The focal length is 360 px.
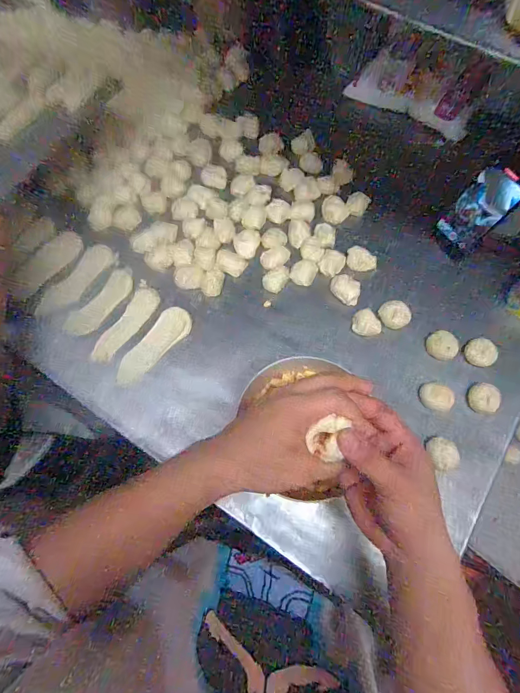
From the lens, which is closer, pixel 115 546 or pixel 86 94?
pixel 115 546

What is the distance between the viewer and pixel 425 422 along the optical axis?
0.530 m

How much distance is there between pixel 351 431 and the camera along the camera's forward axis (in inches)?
12.04

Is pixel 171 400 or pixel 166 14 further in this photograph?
pixel 166 14

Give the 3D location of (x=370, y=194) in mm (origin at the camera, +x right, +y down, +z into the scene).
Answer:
(200, -276, 654)

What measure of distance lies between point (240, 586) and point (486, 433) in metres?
0.397

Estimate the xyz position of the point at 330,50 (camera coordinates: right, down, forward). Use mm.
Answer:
(140, -592, 721)

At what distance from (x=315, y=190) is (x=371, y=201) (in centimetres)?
10.3

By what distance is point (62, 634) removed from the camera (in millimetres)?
260

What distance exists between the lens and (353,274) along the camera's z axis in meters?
0.611

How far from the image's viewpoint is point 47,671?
24.4cm

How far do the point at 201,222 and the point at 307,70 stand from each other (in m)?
0.418

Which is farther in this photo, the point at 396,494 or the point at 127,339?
the point at 127,339

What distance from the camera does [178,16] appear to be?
740mm

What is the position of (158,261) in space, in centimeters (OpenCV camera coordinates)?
(-17.0, -14.3, 60.7)

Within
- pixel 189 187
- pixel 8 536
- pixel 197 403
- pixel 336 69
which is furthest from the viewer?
pixel 336 69

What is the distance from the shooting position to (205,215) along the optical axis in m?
0.635

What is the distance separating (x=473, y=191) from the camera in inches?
22.11

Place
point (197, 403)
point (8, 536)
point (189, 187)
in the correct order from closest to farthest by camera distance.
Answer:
point (8, 536) < point (197, 403) < point (189, 187)

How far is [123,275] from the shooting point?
1.975ft

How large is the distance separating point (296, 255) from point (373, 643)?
20.22 inches

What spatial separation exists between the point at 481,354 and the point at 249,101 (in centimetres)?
64.6

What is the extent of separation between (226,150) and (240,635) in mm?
725
